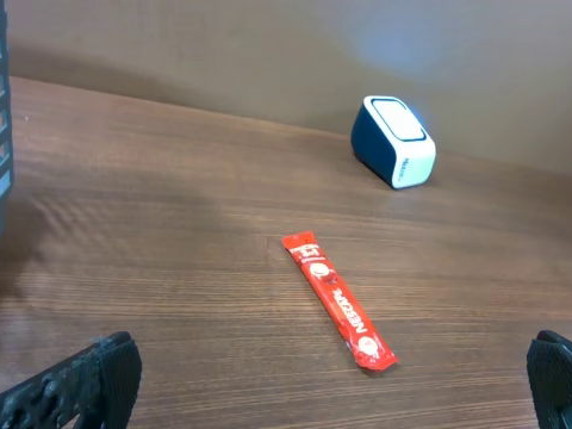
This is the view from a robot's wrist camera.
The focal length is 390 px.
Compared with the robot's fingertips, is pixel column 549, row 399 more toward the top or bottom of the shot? Pixel column 549, row 399 is closer to the bottom edge than the robot's fingertips.
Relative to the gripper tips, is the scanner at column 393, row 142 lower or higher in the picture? The scanner at column 393, row 142 is higher in the picture.
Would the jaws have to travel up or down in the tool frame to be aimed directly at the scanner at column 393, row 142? It's down.
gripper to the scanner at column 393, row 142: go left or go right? That's right.
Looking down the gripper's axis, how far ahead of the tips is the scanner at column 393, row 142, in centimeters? It's 43.5 centimeters.
